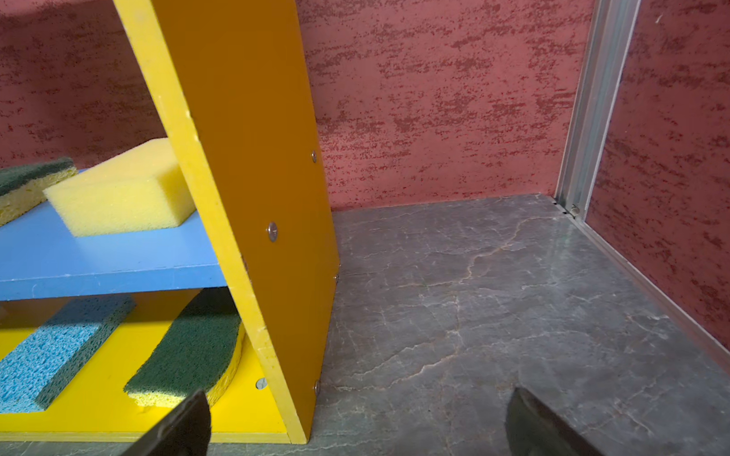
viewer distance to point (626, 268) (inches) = 15.1
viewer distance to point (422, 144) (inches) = 18.6
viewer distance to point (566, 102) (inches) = 17.3
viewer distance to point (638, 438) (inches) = 7.4
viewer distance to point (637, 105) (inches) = 14.6
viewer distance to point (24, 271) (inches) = 5.9
